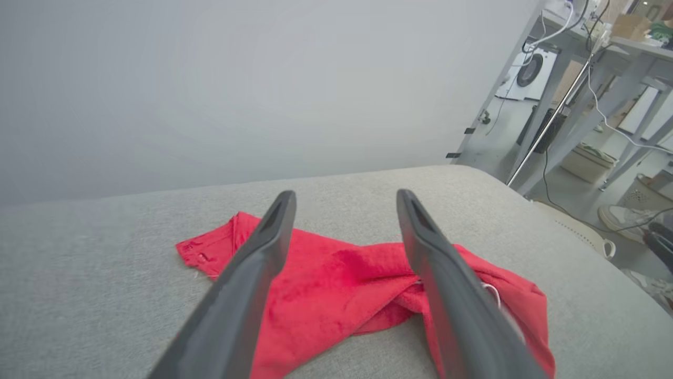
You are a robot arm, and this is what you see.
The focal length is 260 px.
<question>what is distance of the surface at (206, 268) to the camera
[centimetres] Roughly is fine.</question>
<answer>That's 26 centimeters.</answer>
<question>Of the surface at (226, 51) and the surface at (414, 28), which one is farther from the camera?</question>
<answer>The surface at (414, 28) is further.</answer>
<question>I need to know which is nearer the camera, the surface at (374, 241) or the surface at (483, 206).</question>
<answer>It looks like the surface at (374, 241) is nearer.</answer>
<question>What's the distance from my viewpoint to the surface at (265, 97), in centimetres? Roughly is fine.</question>
<answer>It's about 52 centimeters away.</answer>
<question>Range to the surface at (353, 304), in centimetres? Roughly is fine.</question>
<answer>Estimated at 24 centimeters.</answer>
